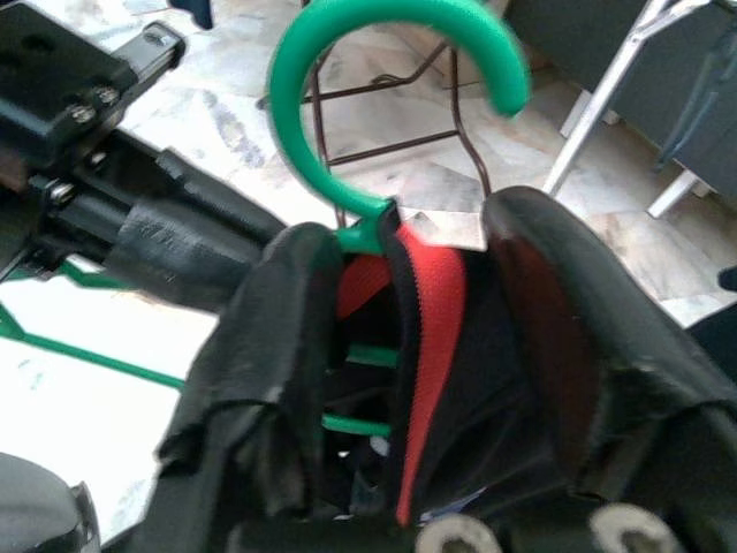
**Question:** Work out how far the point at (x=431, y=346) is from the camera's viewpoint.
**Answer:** 9.0 cm

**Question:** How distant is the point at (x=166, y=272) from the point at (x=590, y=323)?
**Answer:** 10.1 cm

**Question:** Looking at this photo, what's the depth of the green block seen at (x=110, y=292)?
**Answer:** This photo doesn't show any green block.

